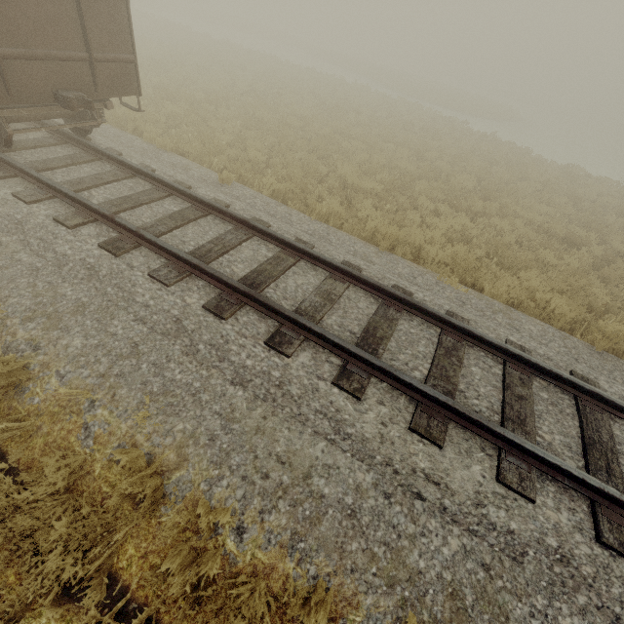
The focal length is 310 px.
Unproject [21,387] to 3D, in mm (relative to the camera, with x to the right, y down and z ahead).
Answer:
(-3125, 814, 3361)

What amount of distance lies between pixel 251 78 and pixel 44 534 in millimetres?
22734

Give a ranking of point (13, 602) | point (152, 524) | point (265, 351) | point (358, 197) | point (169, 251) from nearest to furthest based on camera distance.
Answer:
point (13, 602) < point (152, 524) < point (265, 351) < point (169, 251) < point (358, 197)

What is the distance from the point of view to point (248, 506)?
2.85 meters

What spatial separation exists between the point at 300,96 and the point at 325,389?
19244 mm

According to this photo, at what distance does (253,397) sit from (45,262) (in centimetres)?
359

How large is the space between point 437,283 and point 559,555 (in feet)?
14.1

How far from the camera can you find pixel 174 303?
4141 millimetres

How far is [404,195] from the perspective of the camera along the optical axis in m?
10.5

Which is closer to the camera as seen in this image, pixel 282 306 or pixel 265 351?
pixel 265 351

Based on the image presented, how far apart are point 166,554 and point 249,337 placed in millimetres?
2240

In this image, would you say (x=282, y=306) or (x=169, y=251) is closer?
(x=282, y=306)

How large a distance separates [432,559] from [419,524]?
0.88 feet

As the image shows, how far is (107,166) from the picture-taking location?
6.47 meters

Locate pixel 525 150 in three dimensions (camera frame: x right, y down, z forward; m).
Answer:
(13.13, -9.95, 19.23)

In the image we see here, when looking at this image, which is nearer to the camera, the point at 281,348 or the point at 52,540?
the point at 52,540

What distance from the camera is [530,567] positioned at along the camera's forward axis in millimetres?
2889

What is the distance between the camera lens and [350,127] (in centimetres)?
1510

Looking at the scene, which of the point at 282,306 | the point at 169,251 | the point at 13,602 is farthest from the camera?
the point at 169,251

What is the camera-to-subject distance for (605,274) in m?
8.40

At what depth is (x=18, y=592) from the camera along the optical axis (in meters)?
2.29

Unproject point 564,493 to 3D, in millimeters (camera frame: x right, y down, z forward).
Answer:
(2692, 1942, 3332)
